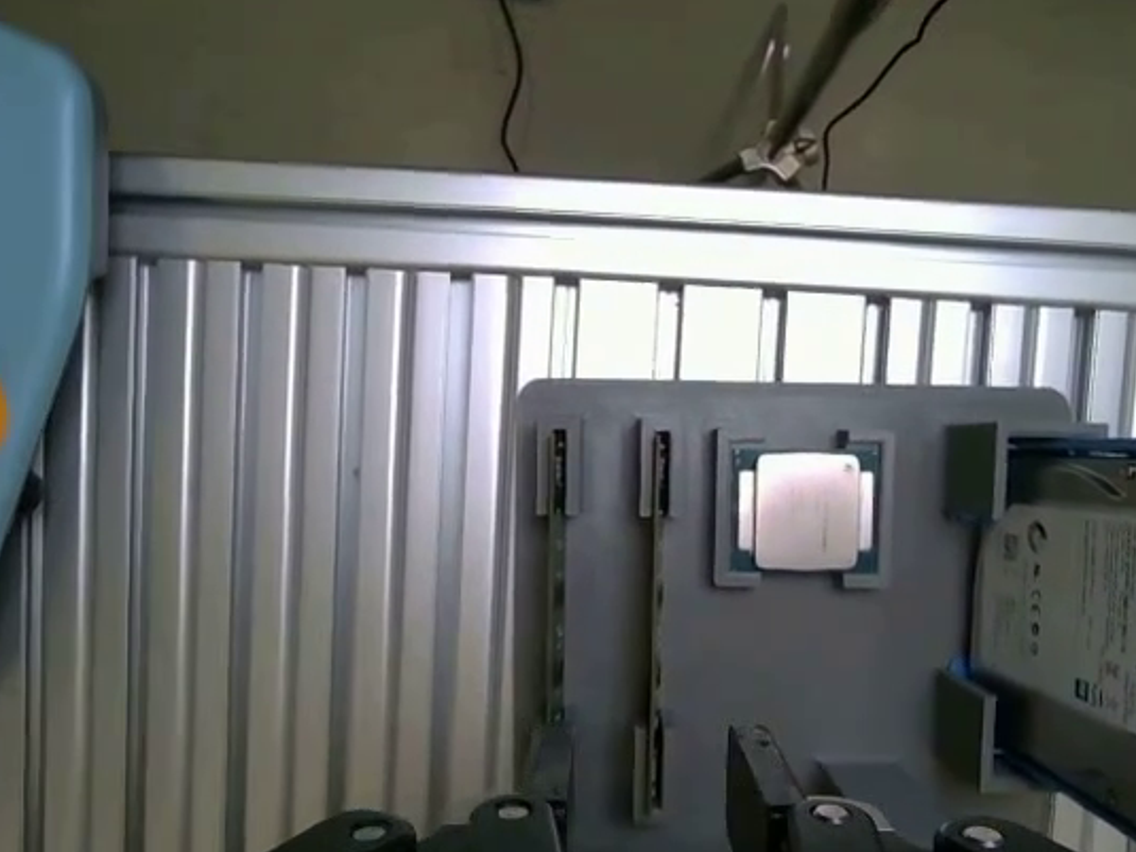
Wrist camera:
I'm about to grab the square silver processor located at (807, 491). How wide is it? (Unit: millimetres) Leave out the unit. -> 38
